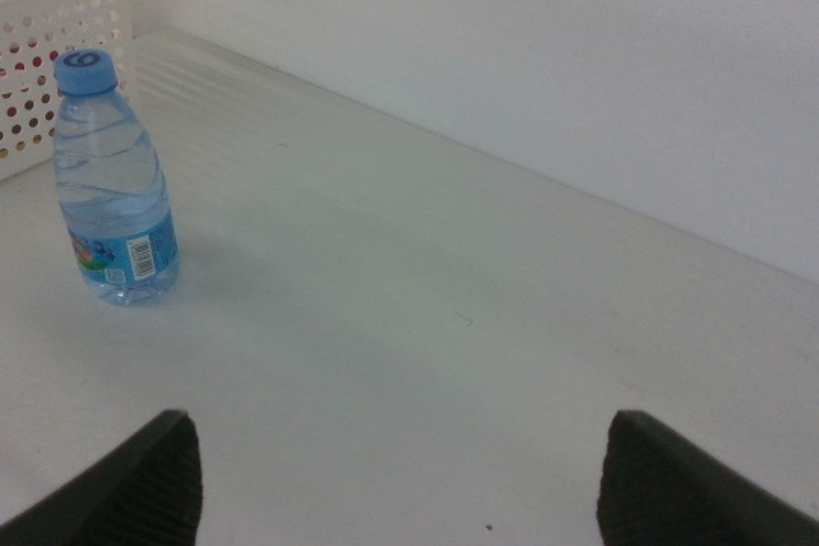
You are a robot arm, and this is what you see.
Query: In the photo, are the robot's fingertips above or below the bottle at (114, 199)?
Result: In the photo, the robot's fingertips are below the bottle at (114, 199).
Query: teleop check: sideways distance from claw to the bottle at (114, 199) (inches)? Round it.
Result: 6 inches left, roughly.
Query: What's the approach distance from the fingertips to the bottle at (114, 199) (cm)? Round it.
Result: About 30 centimeters.
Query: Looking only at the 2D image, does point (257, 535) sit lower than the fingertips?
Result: Yes.
